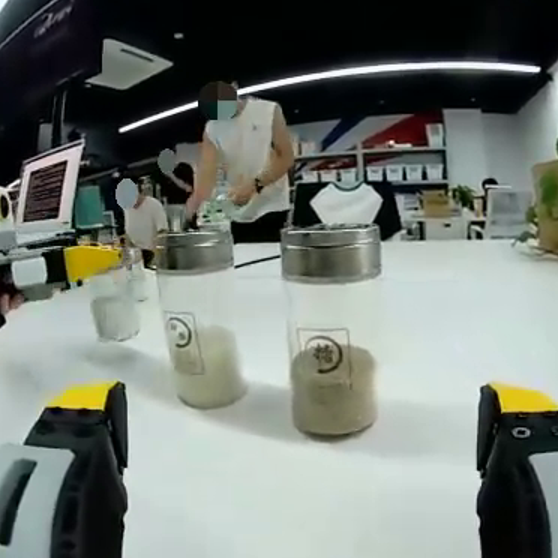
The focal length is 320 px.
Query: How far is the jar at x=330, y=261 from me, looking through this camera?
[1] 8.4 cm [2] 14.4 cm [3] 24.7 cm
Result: [2]
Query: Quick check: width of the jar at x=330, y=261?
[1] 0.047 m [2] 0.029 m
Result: [1]
